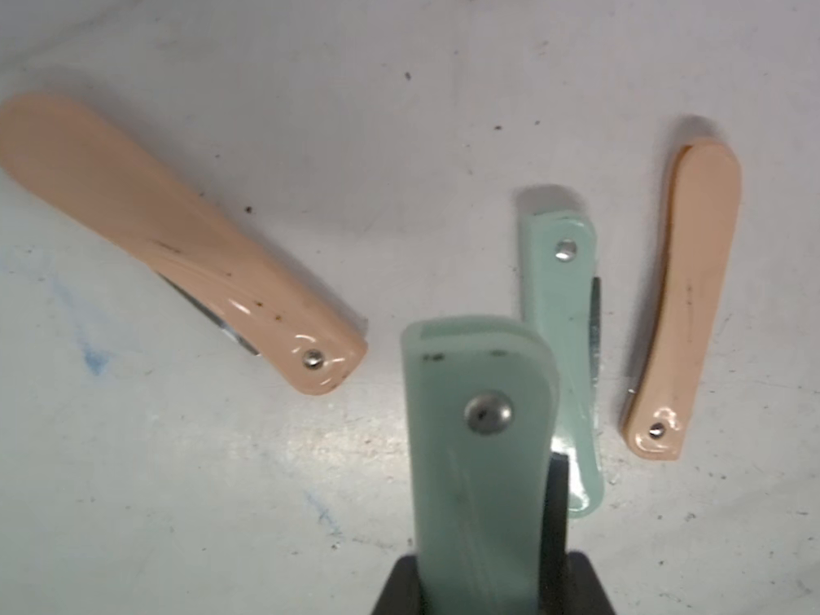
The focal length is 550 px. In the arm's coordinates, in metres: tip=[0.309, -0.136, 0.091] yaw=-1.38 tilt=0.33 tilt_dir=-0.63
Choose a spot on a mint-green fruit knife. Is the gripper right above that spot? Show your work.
Mint-green fruit knife: at (480, 495)
Going straight down, the gripper lands at: (467, 575)
Offset right in the picture ~ -0.001 m
Offset up in the picture ~ 0.025 m
Picture right, in the arm's axes = (cos(yaw), sin(yaw)) = (cos(-1.38), sin(-1.38)) = (0.190, -0.982)
Picture up, in the arm's axes = (-sin(yaw), cos(yaw)) = (0.982, 0.190)
Move = offset right * picture right + offset up * picture up = -0.001 * (0.190, -0.982) + 0.025 * (0.982, 0.190) = (0.024, 0.006) m
Target = tip + move = (0.309, -0.136) + (0.024, 0.006) = (0.333, -0.130) m
Length of the move = sqrt(0.024**2 + 0.006**2) = 0.025 m
Lined up (within 0.02 m)? 0.025 >= 0.02, so no
